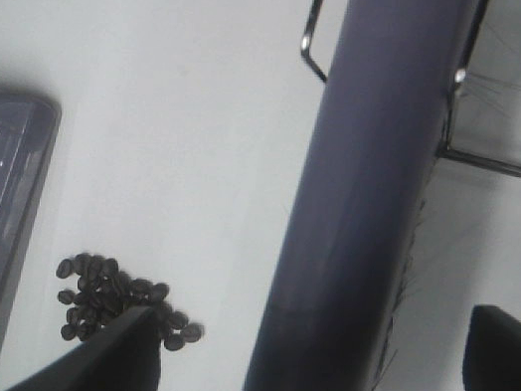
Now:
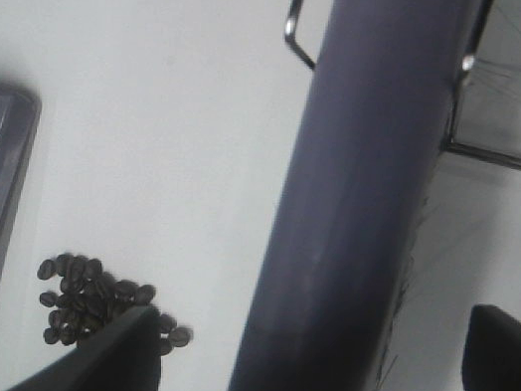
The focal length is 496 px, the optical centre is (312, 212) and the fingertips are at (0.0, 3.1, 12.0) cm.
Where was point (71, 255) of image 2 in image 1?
[88, 254]
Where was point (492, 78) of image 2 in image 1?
[484, 91]
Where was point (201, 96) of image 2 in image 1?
[214, 102]
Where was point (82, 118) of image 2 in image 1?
[100, 124]
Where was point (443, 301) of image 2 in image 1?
[441, 300]
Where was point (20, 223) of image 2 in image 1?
[39, 224]
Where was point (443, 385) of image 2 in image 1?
[441, 382]
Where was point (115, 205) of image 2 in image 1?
[131, 207]
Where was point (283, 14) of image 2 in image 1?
[300, 31]
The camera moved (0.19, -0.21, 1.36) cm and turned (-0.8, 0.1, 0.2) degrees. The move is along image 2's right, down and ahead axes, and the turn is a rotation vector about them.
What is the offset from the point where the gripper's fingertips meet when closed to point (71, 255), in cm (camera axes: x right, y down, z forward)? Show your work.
In image 1: (88, 254)
Lens distortion: small
Corrected for the turn = (88, 254) rotated by (0.8, -0.1, -0.2) degrees = (87, 248)
Disparity in x = 87 - 71 = 16 px
Pixels from centre = 87 - 312 = -225 px
Depth = (focal length * move right - pixels from centre * move ahead) / disparity = (496 * 0.19 - (-225) * 1.36) / 16 = (94.24 - (-306)) / 16 = 400.24 / 16 = 25.0 cm
Right of the camera ~ -12.0 cm
Down from the camera ~ 2.1 cm
From the fingertips = (right, down, depth) - fingertips = (-12.0, 2.1, 25.0) - (0.0, 3.1, 12.0) = (-12.0, -1.0, 13.0) cm
If I closed now, would that point be between the fingertips? no
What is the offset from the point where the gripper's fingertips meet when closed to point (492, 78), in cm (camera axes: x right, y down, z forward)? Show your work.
In image 1: (484, 91)
Lens distortion: small
Corrected for the turn = (484, 91) rotated by (0.8, -0.1, -0.2) degrees = (483, 83)
Disparity in x = 483 - 492 = -9 px, too small to triangulate
Depth ~ 18.3 cm
Right of the camera = (x - centre x) * depth / focal length = (492 - 312) * 18.3 / 496 = 6.6 cm
Down from the camera = (y - centre y) * depth / focal length = (78 - 212) * 18.3 / 496 = -4.9 cm
From the fingertips = (right, down, depth) - fingertips = (6.6, -4.9, 18.3) - (0.0, 3.1, 12.0) = (6.6, -8.0, 6.3) cm
If I closed now, would that point be between the fingertips? no
